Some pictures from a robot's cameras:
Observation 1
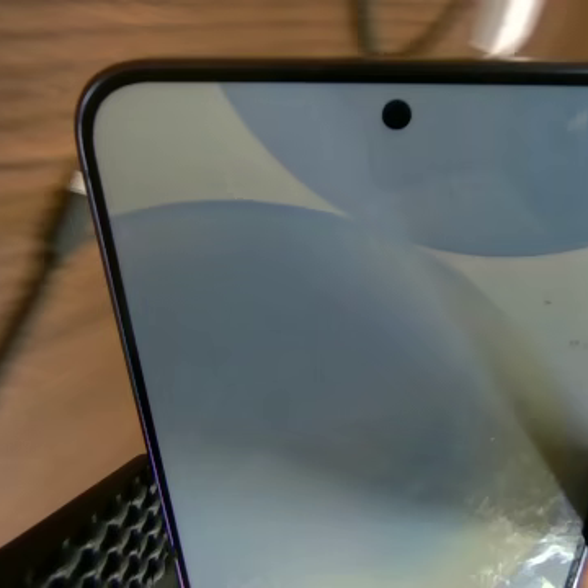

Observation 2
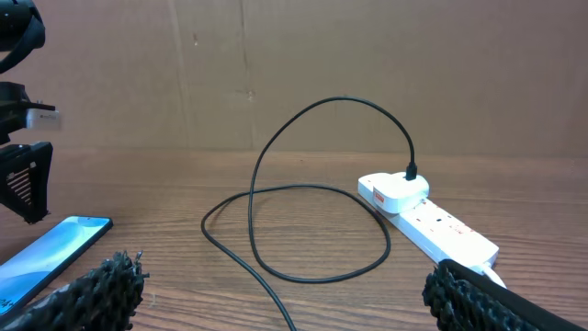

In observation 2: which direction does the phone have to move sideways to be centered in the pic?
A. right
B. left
A. right
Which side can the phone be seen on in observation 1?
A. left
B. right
B. right
